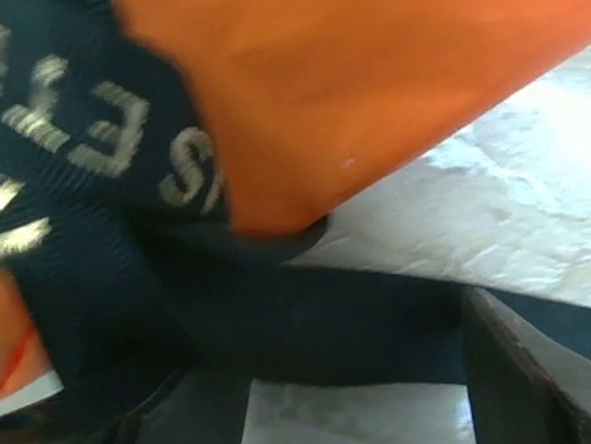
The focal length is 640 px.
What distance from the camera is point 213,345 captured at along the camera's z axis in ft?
0.371

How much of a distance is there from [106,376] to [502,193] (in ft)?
0.318

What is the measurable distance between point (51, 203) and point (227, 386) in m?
0.053

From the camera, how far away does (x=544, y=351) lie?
0.322 ft

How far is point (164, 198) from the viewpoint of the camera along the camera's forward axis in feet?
0.298

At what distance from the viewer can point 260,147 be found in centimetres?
9.7

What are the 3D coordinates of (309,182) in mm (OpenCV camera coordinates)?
(2, -7, 106)

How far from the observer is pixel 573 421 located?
0.233 feet

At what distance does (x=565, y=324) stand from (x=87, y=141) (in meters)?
0.120

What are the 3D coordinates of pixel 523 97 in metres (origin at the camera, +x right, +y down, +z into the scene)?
(0.053, -0.029, 0.144)

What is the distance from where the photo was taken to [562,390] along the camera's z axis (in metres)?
0.082

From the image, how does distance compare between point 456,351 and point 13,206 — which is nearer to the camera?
point 13,206

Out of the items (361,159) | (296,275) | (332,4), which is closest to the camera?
(332,4)

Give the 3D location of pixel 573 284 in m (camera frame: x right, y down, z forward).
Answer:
(0.068, 0.015, 0.152)

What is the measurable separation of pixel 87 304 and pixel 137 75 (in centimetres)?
3.6

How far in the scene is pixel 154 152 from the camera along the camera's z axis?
0.286 ft

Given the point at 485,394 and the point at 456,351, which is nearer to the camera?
the point at 485,394

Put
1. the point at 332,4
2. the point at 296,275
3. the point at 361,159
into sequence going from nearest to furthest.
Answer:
the point at 332,4, the point at 361,159, the point at 296,275

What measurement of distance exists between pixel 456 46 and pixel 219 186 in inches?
1.57

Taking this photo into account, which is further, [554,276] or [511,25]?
[554,276]

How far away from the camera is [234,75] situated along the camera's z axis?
8.8 centimetres

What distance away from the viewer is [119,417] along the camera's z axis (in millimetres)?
78

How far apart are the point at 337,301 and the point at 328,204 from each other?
3.6cm
